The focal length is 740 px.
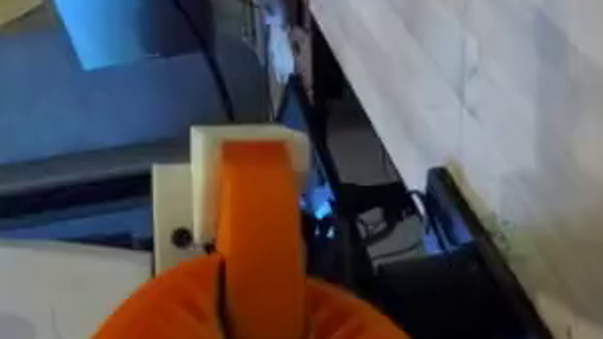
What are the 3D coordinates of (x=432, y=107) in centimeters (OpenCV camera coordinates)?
(9.2, -4.3, 53.5)

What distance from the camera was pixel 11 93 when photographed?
3506 mm

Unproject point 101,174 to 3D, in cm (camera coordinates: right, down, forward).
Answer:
(-102.8, 2.6, 374.5)

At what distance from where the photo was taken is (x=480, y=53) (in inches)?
17.27

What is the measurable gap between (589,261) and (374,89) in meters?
0.364

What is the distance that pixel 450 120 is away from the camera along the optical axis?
50.1cm

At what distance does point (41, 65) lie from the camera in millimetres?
3435

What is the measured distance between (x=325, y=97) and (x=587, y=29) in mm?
1105

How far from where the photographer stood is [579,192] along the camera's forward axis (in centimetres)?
34.9

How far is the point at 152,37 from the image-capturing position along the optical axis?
1.794 m

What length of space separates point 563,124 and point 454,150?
0.145m

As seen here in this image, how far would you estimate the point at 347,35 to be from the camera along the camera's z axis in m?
0.756

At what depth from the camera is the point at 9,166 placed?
3734 mm

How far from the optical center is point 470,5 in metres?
0.446

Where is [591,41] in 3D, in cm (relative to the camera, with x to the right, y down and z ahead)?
(12.1, -5.3, 32.5)

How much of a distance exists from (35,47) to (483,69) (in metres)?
3.271

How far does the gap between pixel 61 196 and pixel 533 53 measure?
143.49 inches
